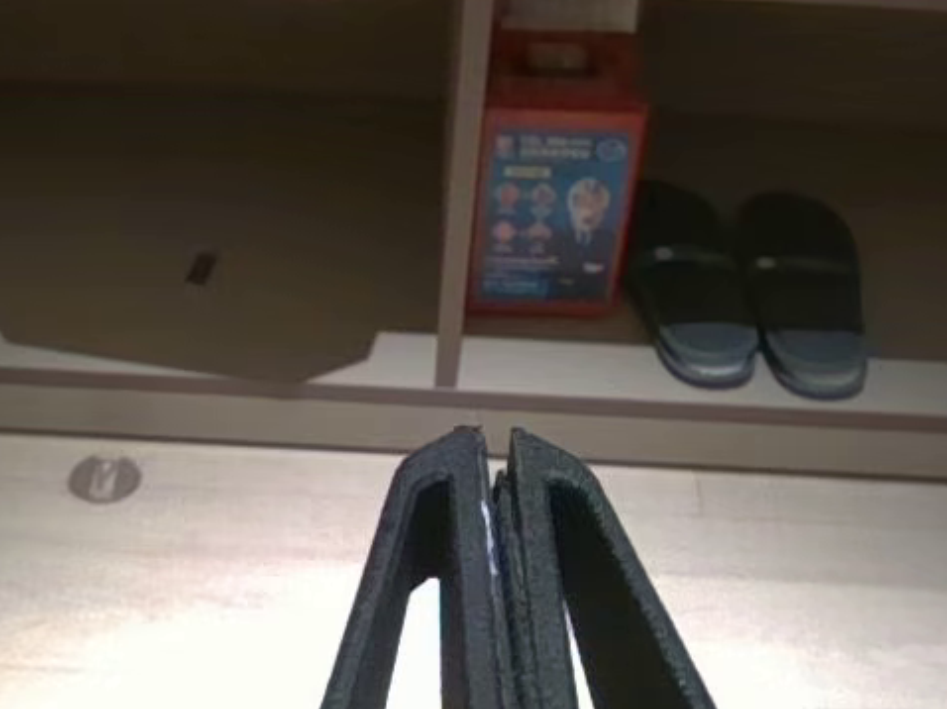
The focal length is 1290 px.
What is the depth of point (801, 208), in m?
1.204
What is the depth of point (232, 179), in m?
1.257
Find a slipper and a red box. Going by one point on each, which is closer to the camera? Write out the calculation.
Slipper: at (793, 238), depth ≈ 116.6 cm
Red box: at (563, 129), depth ≈ 100.7 cm
Comparison: 100.7 < 116.6
Closer to the camera: red box
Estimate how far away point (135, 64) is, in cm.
137.4
